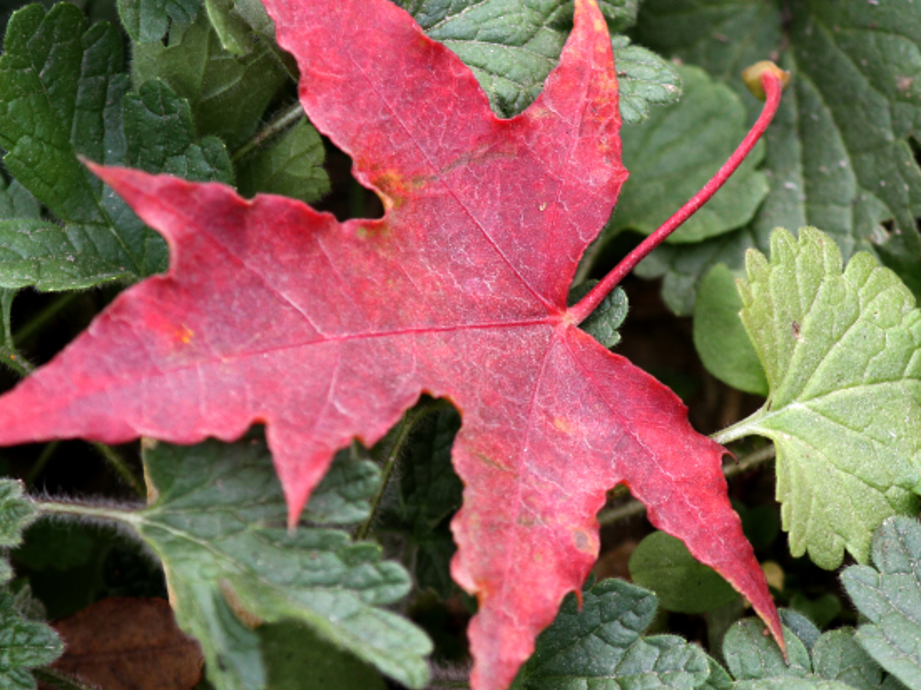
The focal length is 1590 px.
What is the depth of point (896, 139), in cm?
19.2
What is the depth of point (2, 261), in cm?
15.2
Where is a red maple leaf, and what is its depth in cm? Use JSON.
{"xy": [403, 313], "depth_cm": 14.1}
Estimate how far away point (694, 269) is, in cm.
19.2
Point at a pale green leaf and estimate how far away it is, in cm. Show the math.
Pixel: (848, 393)
Edges: (814, 229), (868, 557)
Size in the image = sqrt((868 - 814)^2 + (557 - 229)^2) = 332 px
Actual size: about 3.4 cm
Depth = focal length * actual size / size in the image = 1590 * 3.4 / 332 = 16.3 cm
